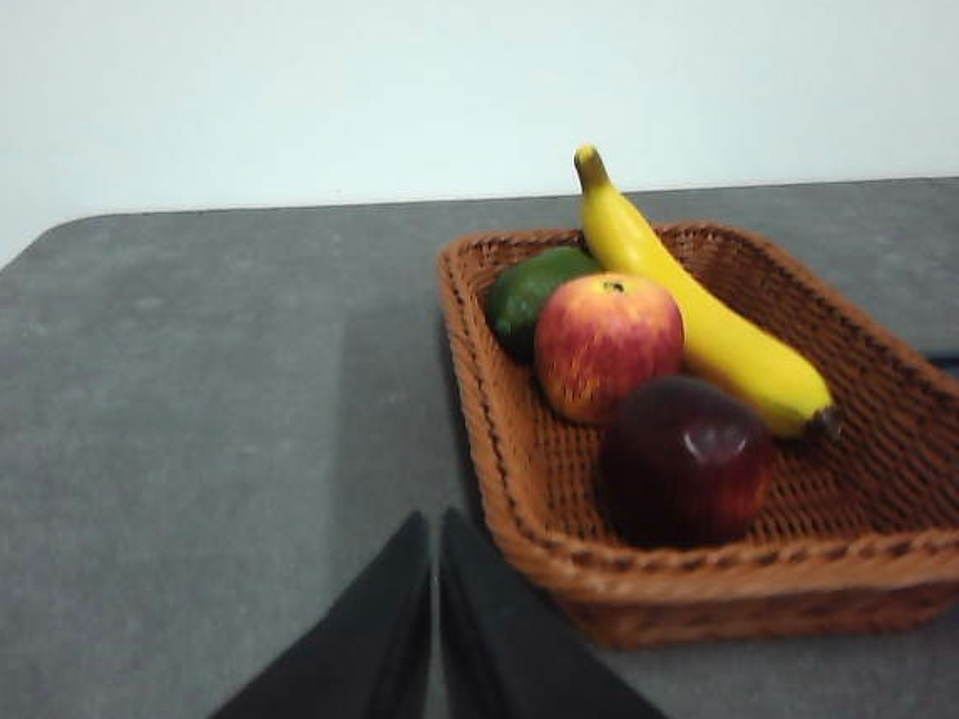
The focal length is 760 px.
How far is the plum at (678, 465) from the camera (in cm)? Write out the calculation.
True span ≈ 6.0 cm
Edges: (603, 439), (762, 496)
Span in pixels = sqrt((762 - 603)^2 + (496 - 439)^2) = 169 px
Distance = focal length * true span / span in pixels = 760 * 6.0 / 169 = 27.0 cm
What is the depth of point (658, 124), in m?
0.723
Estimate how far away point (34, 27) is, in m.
0.625
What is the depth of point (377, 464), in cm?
36.4
